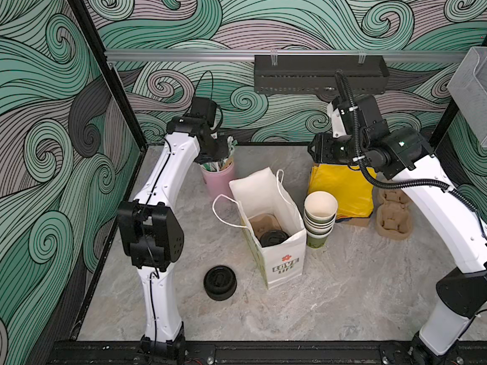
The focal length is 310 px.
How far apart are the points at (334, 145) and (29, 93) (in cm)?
70.5
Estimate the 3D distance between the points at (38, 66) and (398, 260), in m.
1.090
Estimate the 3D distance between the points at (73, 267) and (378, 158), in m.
0.866
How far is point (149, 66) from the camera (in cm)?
101.8
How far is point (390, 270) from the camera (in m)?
0.902
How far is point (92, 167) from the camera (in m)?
0.952
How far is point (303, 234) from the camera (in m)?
0.694
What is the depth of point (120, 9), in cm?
87.9
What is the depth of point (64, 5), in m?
0.824
